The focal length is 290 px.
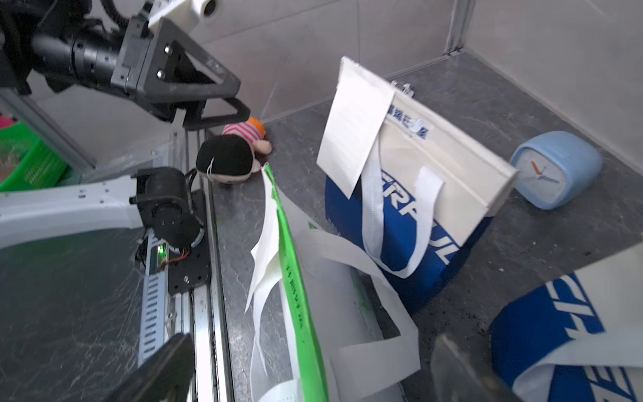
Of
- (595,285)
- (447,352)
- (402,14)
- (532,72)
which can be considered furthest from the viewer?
(402,14)

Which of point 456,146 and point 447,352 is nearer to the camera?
point 447,352

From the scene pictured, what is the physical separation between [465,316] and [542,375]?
0.155m

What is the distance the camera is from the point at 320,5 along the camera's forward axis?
0.611 m

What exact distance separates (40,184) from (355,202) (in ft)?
2.321

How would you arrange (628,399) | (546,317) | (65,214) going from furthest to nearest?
(65,214)
(546,317)
(628,399)

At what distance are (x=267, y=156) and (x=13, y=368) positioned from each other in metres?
0.514

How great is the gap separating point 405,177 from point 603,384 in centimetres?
19.7

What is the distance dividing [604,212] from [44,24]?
28.20 inches

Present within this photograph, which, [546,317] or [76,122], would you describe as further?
[76,122]

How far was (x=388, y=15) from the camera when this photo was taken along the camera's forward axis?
0.669 metres

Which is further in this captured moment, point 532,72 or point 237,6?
point 532,72

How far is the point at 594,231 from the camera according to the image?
1.416 ft

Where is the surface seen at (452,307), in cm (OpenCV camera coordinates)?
(18.0, 13.5, 40.3)

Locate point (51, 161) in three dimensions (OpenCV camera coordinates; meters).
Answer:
(-0.626, -0.086, 0.646)

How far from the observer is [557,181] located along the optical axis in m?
0.411

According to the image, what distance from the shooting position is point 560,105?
0.572 metres

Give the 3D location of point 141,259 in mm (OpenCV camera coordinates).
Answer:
(-324, 97, 514)

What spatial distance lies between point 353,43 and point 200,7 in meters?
0.503

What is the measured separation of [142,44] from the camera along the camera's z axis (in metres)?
0.228

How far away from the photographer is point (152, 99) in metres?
0.234

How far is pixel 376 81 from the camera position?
277 mm

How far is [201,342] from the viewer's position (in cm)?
42.2
